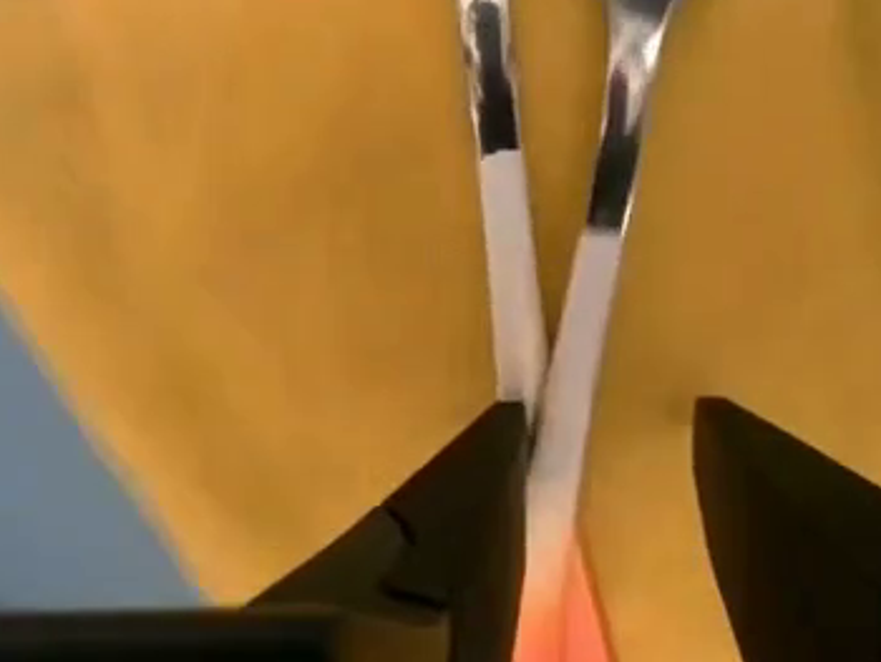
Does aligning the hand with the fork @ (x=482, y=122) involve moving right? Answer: no
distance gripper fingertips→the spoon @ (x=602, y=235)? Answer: 2.8 cm
